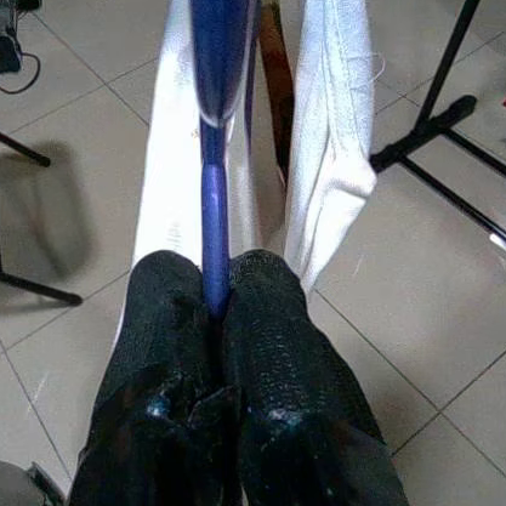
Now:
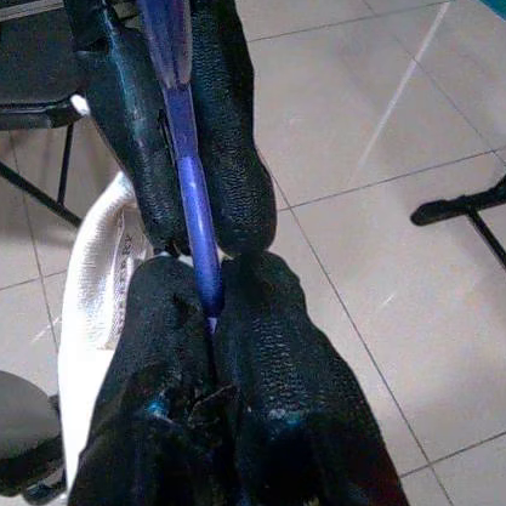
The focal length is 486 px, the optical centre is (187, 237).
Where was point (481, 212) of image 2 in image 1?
[410, 156]
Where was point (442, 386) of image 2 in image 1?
[426, 332]
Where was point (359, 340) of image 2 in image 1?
[335, 312]
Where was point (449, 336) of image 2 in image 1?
[418, 281]
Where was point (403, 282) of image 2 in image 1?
[359, 243]
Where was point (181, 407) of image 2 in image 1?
on the gripper
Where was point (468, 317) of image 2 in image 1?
[430, 257]
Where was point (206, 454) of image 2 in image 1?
on the gripper
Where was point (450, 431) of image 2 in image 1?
[448, 373]
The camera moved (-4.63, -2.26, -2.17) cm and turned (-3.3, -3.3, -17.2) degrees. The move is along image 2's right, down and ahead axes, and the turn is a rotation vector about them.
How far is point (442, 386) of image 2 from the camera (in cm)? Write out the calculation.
In image 1: (426, 332)
Lens distortion: small
Without the rotation = (426, 332) rotated by (3.3, 3.3, 17.2) degrees = (422, 377)
Shift in x = 422 - 442 = -20 px
Pixels from centre = 422 - 187 = 235 px
Depth = (focal length × move right - pixels from centre × move ahead) / shift = (486 × (-4.63) - 235 × (-2.17)) / (-20) = (-2250.18 - (-509.95)) / (-20) = -1740.23 / (-20) = 87.0 cm
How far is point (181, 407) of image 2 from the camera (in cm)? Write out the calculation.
In image 1: it moves with the camera, so can't triangulate
Depth by eye ≈ 6.0 cm
